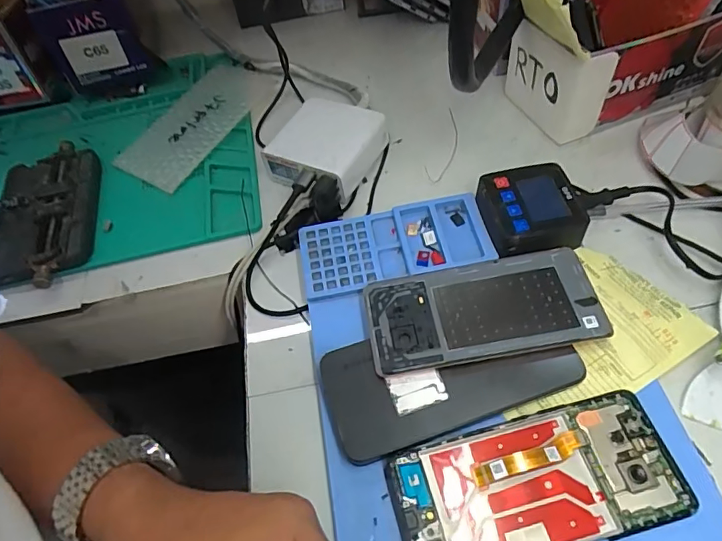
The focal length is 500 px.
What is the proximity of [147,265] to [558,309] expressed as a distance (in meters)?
0.340

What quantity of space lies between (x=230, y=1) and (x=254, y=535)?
2.192 feet

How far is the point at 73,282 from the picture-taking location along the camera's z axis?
0.440 metres

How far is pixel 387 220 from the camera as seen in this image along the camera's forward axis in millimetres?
418

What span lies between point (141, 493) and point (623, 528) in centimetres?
26.0

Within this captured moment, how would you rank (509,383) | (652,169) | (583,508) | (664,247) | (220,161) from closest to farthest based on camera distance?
(583,508) < (509,383) < (664,247) < (652,169) < (220,161)

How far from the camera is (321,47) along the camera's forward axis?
65.4cm

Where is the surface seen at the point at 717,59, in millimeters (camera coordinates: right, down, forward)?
(328, -194, 454)

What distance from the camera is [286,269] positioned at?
0.419 metres

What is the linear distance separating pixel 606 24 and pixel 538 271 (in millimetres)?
273

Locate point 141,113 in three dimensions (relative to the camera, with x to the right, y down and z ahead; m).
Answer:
(-0.249, -0.178, 0.564)

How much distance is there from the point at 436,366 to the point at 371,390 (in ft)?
0.149

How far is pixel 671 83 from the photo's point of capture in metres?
0.460

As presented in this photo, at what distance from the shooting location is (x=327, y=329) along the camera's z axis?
39.4 cm

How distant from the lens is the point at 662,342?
34.4 cm

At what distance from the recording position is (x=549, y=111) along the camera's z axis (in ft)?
1.507

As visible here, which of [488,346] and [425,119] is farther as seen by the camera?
[425,119]

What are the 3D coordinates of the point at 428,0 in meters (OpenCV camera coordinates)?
(0.081, -0.321, 0.586)

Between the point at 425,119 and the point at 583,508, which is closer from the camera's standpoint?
the point at 583,508

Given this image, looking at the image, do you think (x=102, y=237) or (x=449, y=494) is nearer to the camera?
(x=449, y=494)

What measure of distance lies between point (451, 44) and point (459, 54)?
0.012m

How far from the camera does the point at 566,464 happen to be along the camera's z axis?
0.991 ft

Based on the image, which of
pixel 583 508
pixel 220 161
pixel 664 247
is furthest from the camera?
pixel 220 161
